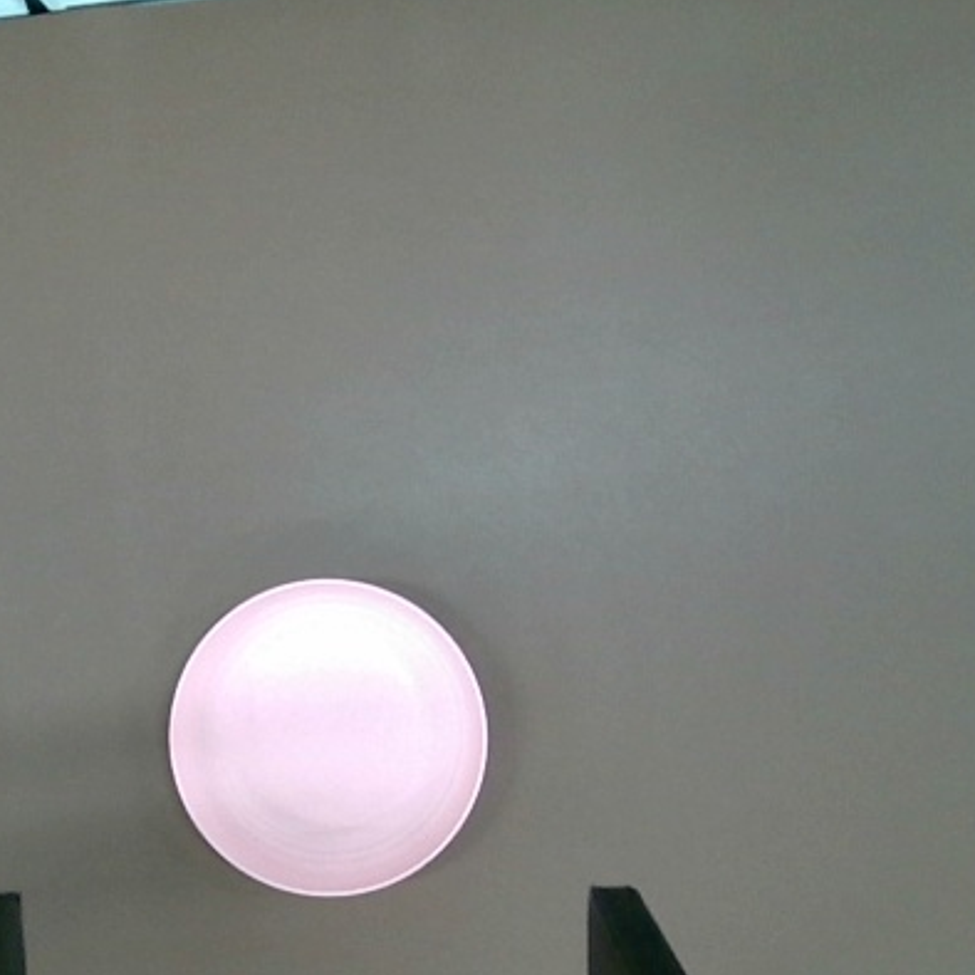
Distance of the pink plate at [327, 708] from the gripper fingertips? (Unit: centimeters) 44.7
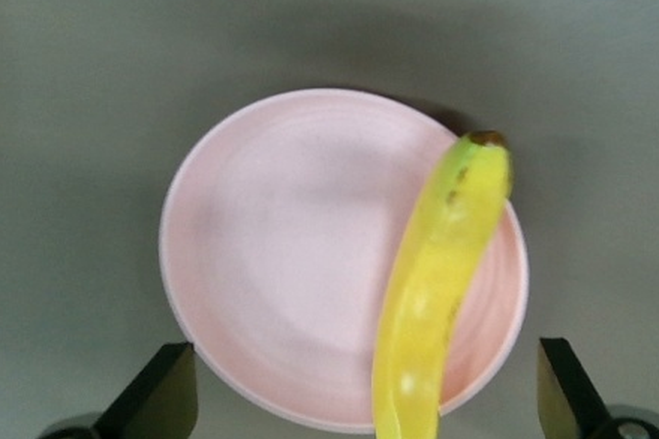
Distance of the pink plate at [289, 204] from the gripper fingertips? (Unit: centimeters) 16.2
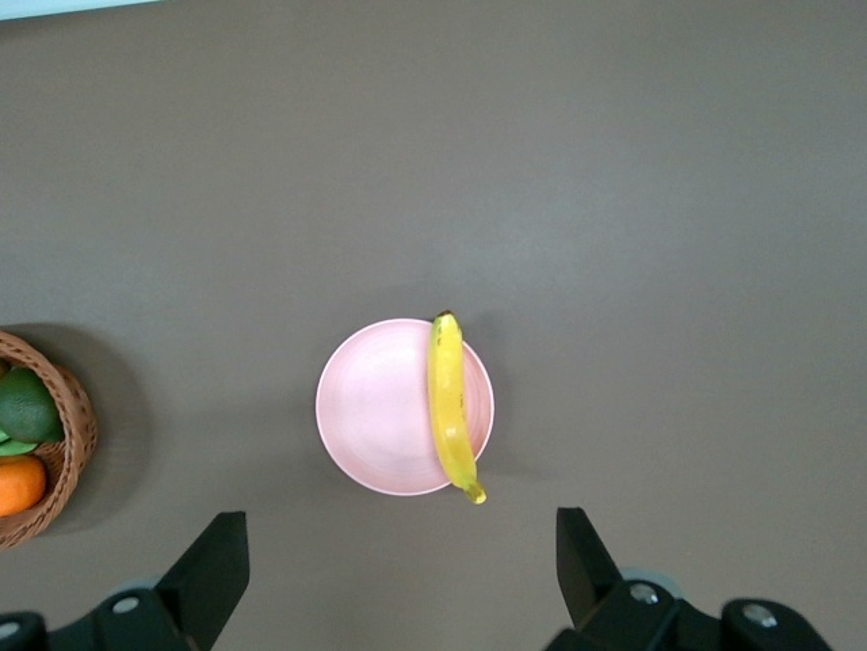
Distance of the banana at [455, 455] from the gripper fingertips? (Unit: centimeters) 38.0
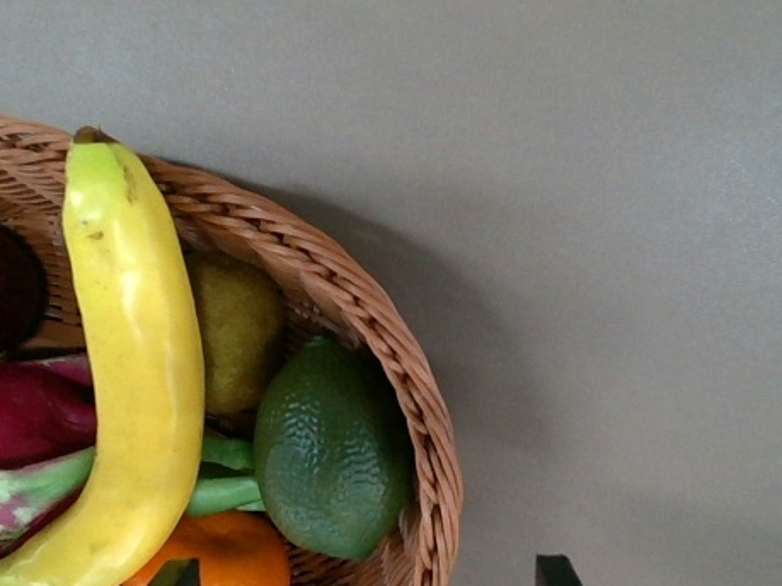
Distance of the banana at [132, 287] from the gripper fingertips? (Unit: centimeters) 13.5
